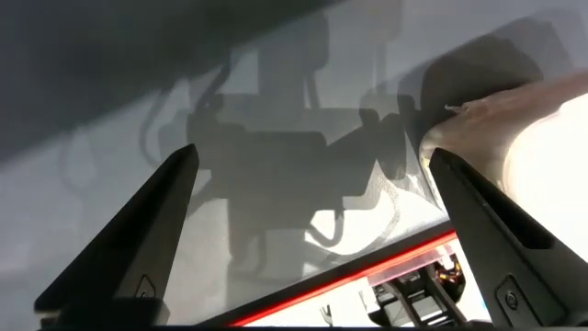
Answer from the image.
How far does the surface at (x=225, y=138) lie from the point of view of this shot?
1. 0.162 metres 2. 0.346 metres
1
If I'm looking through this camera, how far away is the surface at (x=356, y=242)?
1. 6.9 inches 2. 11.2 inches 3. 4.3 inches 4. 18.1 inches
1
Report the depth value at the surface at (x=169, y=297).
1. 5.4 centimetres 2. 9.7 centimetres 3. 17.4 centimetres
3
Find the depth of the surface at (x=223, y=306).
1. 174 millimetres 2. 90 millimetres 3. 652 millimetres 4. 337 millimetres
1
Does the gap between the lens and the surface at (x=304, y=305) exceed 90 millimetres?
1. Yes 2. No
1
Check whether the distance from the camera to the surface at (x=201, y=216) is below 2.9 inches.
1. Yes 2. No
2
